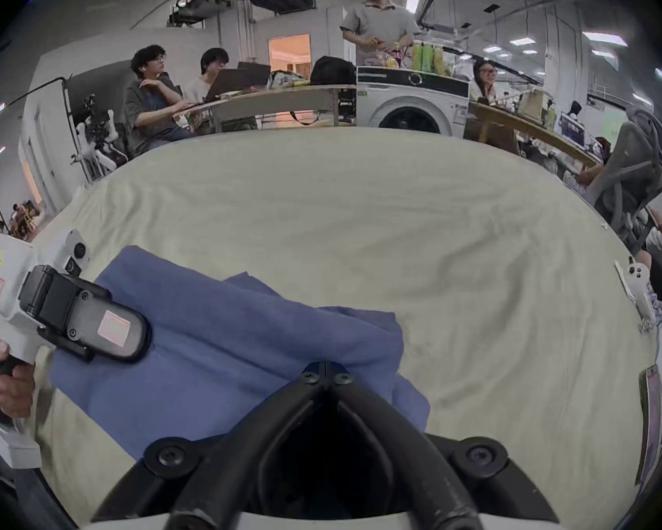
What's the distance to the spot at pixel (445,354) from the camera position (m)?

About 0.128 metres.

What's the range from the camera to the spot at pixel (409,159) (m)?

Around 0.401 metres.

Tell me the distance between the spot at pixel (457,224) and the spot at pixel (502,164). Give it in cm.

They're about 48.9 centimetres apart.

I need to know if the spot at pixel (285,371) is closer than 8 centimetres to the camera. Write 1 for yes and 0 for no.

0

